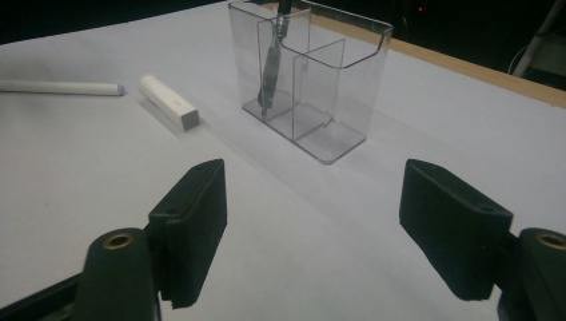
Between the point at (291, 161) and the organizer at (314, 80), the one closer to the camera is the organizer at (314, 80).
Between the point at (473, 258) and the point at (34, 238), the one closer to the camera is the point at (473, 258).
Between the point at (409, 67) and the point at (335, 139), the one closer to the camera is the point at (335, 139).
Between the point at (393, 68) and the point at (251, 201), the one closer to the camera is the point at (251, 201).
Measured in 3D, the distance from the organizer at (314, 80) to the point at (473, 258) is 161 mm.
As the crow flies, the point at (393, 68) to the point at (335, 139) is 219 mm.
The actual distance between the point at (291, 161) and the point at (251, 201) is close to 55 mm.
